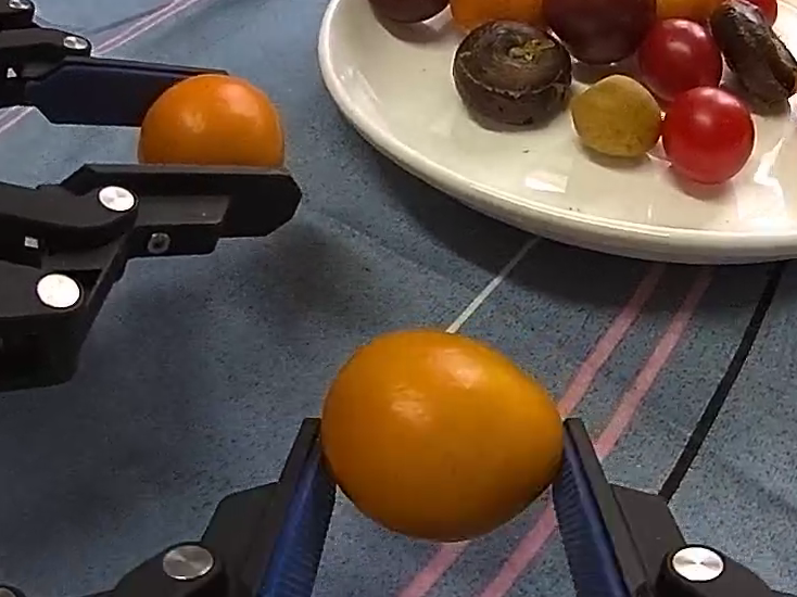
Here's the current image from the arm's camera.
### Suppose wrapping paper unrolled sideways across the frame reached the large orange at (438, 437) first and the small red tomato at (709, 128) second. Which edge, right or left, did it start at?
left

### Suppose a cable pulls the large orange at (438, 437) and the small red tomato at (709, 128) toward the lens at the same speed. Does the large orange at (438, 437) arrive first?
yes

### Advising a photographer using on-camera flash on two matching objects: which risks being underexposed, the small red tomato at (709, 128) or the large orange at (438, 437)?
the small red tomato

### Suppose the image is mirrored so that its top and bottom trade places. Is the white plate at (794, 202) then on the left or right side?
right

